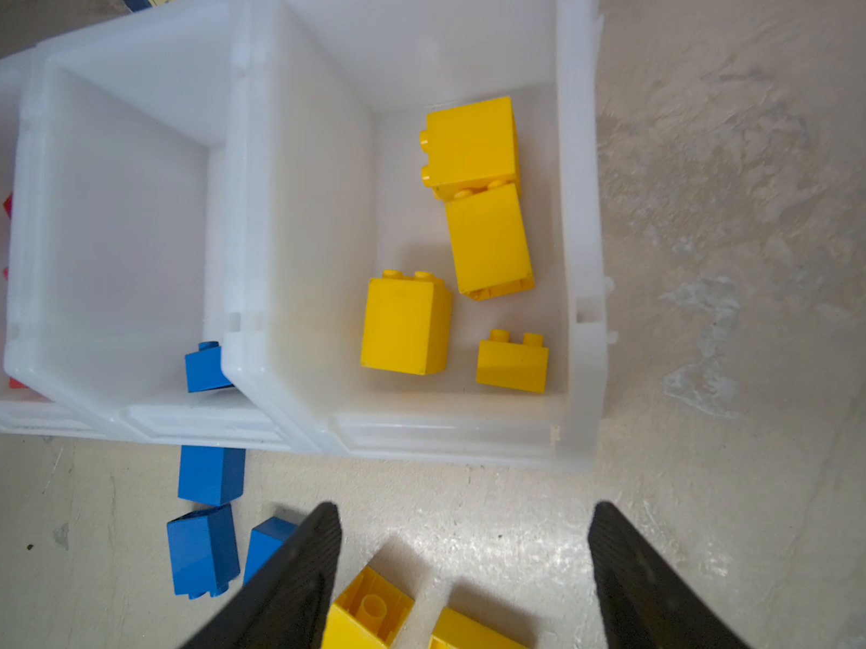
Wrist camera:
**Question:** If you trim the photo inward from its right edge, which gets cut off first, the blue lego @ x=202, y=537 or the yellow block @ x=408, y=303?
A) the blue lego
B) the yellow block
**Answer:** B

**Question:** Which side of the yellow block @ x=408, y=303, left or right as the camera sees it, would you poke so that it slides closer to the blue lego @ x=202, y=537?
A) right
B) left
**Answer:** A

